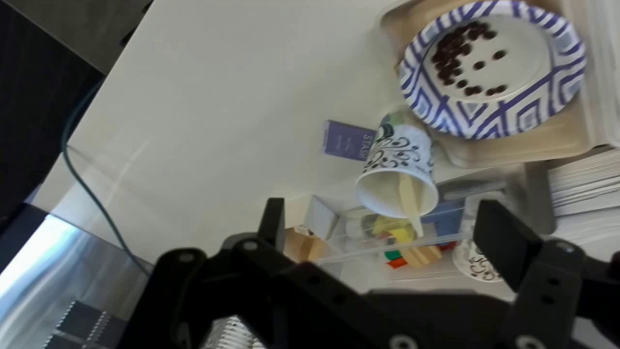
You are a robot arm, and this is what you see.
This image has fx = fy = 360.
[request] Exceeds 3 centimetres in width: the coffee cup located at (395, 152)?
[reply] Yes
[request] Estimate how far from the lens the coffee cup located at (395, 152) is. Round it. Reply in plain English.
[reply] Approximately 37 centimetres.
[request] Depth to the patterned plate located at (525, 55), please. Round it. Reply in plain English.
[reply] The depth is 32 centimetres.
